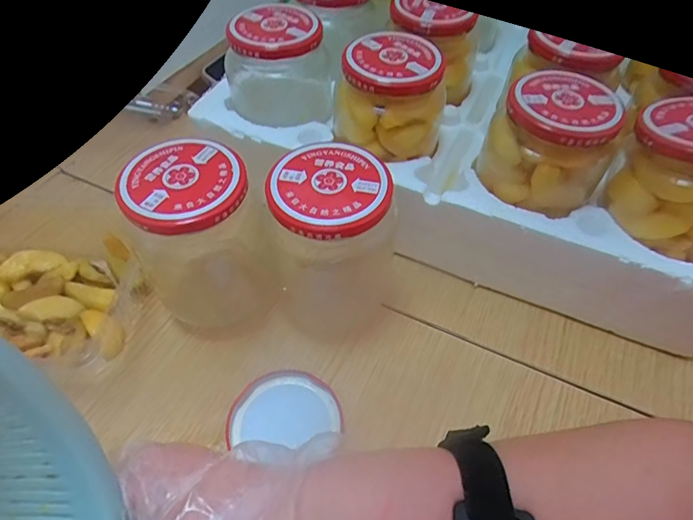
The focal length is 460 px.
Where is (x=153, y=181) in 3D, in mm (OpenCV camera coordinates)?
(-108, -44, 260)

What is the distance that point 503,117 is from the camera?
30.5 cm

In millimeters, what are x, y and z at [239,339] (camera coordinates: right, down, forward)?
(-76, 57, 330)

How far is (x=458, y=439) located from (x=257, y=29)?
0.310 metres

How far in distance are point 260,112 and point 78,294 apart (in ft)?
0.644

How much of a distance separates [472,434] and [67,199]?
38.6 cm

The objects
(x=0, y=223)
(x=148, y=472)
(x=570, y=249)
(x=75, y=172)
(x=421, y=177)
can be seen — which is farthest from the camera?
(x=75, y=172)

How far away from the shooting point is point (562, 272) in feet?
1.055

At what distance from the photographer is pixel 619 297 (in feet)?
1.025

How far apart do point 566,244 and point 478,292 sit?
0.084m

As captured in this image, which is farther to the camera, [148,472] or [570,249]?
[570,249]

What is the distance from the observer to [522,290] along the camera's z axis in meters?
0.351

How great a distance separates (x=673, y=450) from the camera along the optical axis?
0.736 feet

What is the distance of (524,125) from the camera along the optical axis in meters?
0.288

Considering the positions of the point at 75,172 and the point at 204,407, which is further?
the point at 75,172

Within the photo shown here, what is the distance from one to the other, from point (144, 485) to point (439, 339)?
0.212 metres

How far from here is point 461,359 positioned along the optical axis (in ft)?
1.077

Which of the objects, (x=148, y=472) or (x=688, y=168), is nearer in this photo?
(x=148, y=472)

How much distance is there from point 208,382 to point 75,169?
263 millimetres

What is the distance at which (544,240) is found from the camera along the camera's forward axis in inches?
12.10

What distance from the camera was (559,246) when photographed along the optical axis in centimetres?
30.5

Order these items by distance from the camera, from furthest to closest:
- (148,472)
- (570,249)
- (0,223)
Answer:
(0,223)
(570,249)
(148,472)

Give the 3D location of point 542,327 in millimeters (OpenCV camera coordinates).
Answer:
(148, 50, 347)
